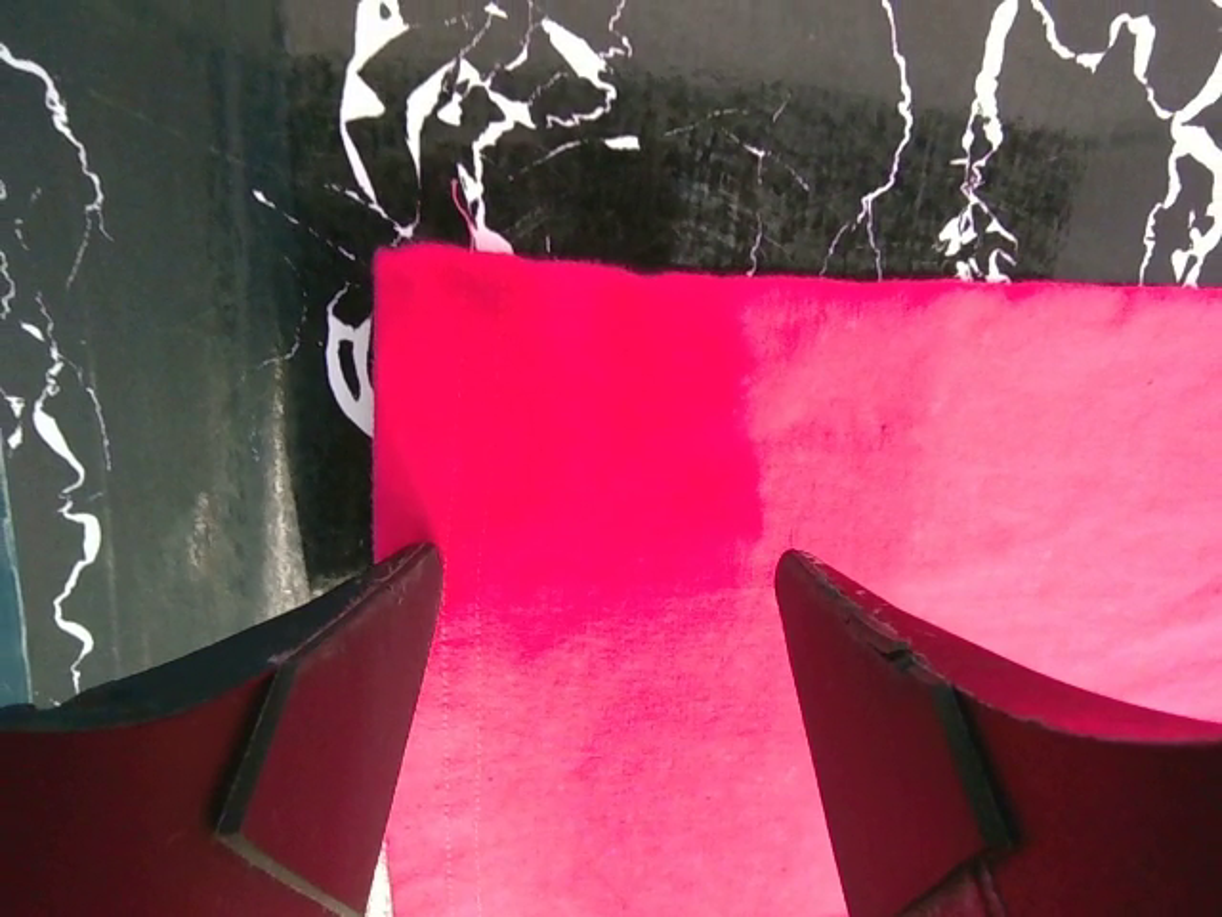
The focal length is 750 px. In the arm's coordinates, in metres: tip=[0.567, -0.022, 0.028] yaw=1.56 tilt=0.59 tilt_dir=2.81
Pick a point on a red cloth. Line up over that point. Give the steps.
Red cloth: at (613, 444)
Spot straight below the gripper: (596, 543)
Gap right in the picture ≈ 0.004 m
Gap up in the picture ≈ 0.022 m
Picture right, in the arm's axes = (cos(yaw), sin(yaw)) = (cos(1.56), sin(1.56)) = (0.011, 1.000)
Picture up, in the arm's axes = (-sin(yaw), cos(yaw)) = (-1.000, 0.011)
Move = gap right * picture right + gap up * picture up = 0.004 * (0.011, 1.000) + 0.022 * (-1.000, 0.011) = (-0.022, 0.004) m
Target = tip + move = (0.567, -0.022) + (-0.022, 0.004) = (0.545, -0.018) m
Length of the move = sqrt((-0.022)^2 + 0.004^2) = 0.022 m
Lined up before moving (within 0.02 m)? 0.022 >= 0.02, so no
